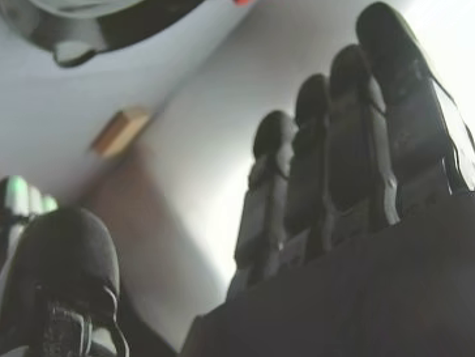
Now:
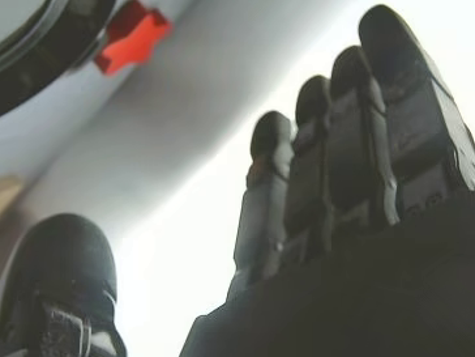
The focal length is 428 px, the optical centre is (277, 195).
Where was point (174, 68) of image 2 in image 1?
[293, 3]
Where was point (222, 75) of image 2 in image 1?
[341, 8]
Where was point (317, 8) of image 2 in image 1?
out of view
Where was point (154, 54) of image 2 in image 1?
out of view
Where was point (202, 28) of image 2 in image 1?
out of view
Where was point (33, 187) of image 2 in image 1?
[153, 122]
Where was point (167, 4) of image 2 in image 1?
out of view
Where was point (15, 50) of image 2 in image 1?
out of view
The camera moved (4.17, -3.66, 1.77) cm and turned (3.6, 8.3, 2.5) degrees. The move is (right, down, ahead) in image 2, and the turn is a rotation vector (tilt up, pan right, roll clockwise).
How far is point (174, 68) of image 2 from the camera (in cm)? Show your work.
Same point in image 1: (293, 3)
Lens distortion: small
With the camera's turn undone = (293, 3) rotated by (-3.6, -8.3, -2.5) degrees = (224, 34)
Parallax in x = 224 − 174 = 50 px
Pixels from centre = 224 − 277 = -53 px
Depth = (focal length × move right − pixels from centre × move ahead) / parallax = (428 × 4.17 − (-53) × 1.77) / 50 = (1784.76 − (-93.81)) / 50 = 1878.57 / 50 = 37.6 cm
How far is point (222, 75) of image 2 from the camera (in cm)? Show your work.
Same point in image 1: (341, 8)
Lens distortion: small
With the camera's turn undone = (341, 8) rotated by (-3.6, -8.3, -2.5) degrees = (270, 40)
Parallax in x = 270 − 222 = 48 px
Pixels from centre = 270 − 277 = -7 px
Depth = (focal length × move right − pixels from centre × move ahead) / parallax = (428 × 4.17 − (-7) × 1.77) / 48 = (1784.76 − (-12.39)) / 48 = 1797.15 / 48 = 37.4 cm
